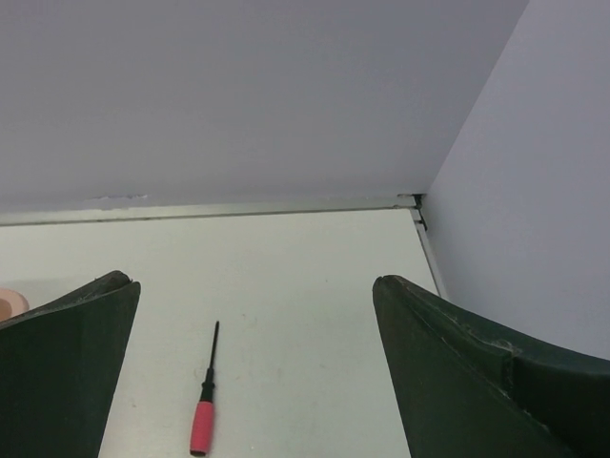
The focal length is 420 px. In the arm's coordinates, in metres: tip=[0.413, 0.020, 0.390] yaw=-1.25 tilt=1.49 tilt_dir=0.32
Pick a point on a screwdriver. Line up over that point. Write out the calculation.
Screwdriver: pixel (204, 410)
Where the gripper would land: (254, 445)
Gap right in the picture ~ -0.057 m
Gap up in the picture ~ 0.033 m
Picture right, in the arm's axes = (cos(yaw), sin(yaw)) = (cos(-1.25), sin(-1.25)) = (0.315, -0.949)
Picture up, in the arm's axes = (-sin(yaw), cos(yaw)) = (0.949, 0.315)
Move = gap right * picture right + gap up * picture up = -0.057 * (0.315, -0.949) + 0.033 * (0.949, 0.315) = (0.013, 0.064) m
Target = tip + move = (0.413, 0.020) + (0.013, 0.064) = (0.426, 0.084) m
Distance to move = sqrt(0.013**2 + 0.064**2) = 0.065 m
Lined up already (within 0.02 m)? 0.065 >= 0.02, so no
